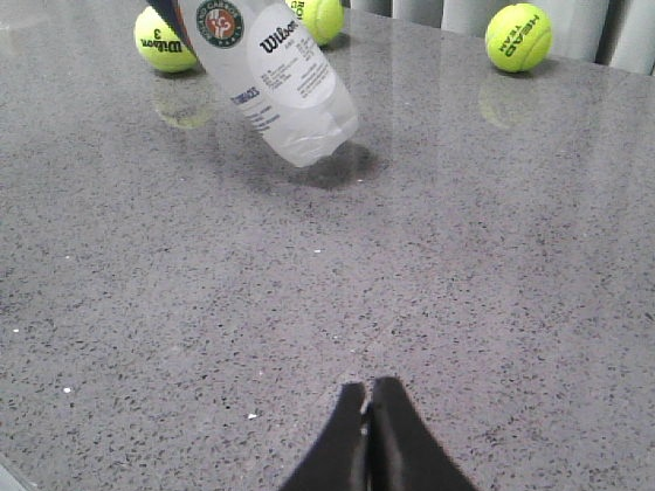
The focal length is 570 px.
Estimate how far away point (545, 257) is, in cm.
38.5
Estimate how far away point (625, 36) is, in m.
0.61
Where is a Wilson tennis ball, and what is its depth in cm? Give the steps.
Location: (518, 34)
Edge pixels: (485, 37), (551, 37)
Size in pixels = 551 - 485 = 66 px
True size ≈ 6.4 cm
Distance from the camera = focal length × true size / size in pixels = 570 × 6.4 / 66 = 55.3 cm
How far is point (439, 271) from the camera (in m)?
0.38
